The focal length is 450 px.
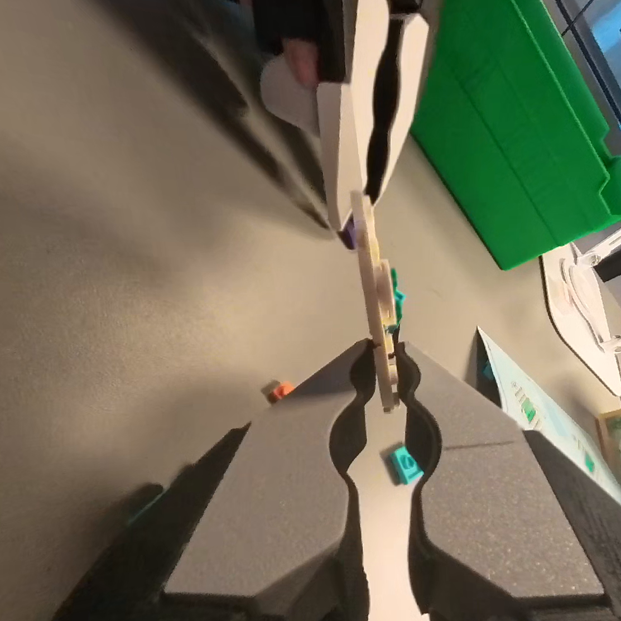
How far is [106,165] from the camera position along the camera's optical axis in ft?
0.589

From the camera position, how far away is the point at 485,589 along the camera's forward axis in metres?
0.056

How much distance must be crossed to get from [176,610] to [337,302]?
6.69 inches

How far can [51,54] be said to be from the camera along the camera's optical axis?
0.622 feet

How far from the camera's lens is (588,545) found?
0.193 ft

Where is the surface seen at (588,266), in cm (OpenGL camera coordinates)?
(36.6, 5.5, -54.9)

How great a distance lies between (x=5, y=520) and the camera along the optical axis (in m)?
0.111

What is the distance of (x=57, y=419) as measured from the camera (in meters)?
0.129

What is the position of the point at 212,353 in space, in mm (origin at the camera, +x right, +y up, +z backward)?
(-32, -17, -166)

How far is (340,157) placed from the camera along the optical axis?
0.219m

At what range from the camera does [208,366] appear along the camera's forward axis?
6.41 inches

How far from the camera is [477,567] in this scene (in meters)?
0.059

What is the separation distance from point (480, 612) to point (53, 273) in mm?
144

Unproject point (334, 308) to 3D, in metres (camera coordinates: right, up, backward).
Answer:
(0.014, -0.001, -0.219)
